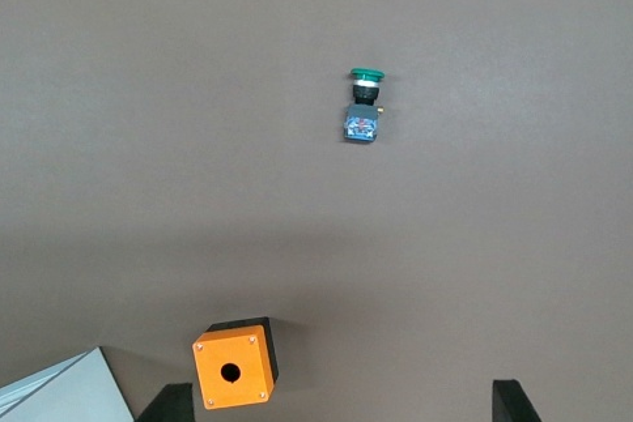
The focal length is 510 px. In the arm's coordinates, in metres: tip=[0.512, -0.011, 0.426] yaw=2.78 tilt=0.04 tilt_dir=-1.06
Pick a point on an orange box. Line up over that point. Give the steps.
Orange box: at (233, 353)
Going straight down, the gripper lands at: (376, 223)
Error right in the picture: about -0.155 m
Error up in the picture: about -0.135 m
Picture right, in the arm's axes = (cos(yaw), sin(yaw)) = (cos(2.78), sin(2.78)) = (-0.935, 0.354)
Picture up, in the arm's axes = (-sin(yaw), cos(yaw)) = (-0.354, -0.935)
Move = error right * picture right + error up * picture up = -0.155 * (-0.935, 0.354) + (-0.135) * (-0.354, -0.935) = (0.193, 0.071) m
Target = tip + move = (0.512, -0.011) + (0.193, 0.071) = (0.705, 0.060) m
Length of the move = sqrt(0.193^2 + 0.071^2) = 0.206 m
Lined up to begin with (within 0.02 m)? 0.206 >= 0.02, so no
